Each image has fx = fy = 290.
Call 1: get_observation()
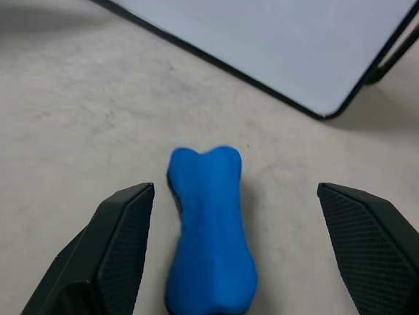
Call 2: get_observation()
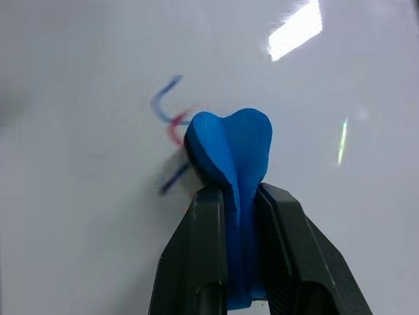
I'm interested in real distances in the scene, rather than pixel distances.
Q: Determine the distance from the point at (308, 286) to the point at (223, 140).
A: 6.0 cm
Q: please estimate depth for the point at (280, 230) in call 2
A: 6.9 cm
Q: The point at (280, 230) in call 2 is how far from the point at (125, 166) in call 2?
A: 7.1 cm
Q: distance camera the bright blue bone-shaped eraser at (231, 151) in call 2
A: 10.4 cm
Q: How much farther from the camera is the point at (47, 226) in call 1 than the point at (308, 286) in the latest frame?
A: 6.0 cm
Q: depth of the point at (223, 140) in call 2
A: 10.6 cm
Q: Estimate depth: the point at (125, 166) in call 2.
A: 11.6 cm
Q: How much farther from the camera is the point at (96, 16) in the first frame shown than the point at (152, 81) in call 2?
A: 10.4 cm
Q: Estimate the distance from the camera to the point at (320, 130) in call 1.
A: 20.2 cm
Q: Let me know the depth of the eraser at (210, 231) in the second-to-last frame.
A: 11.5 cm
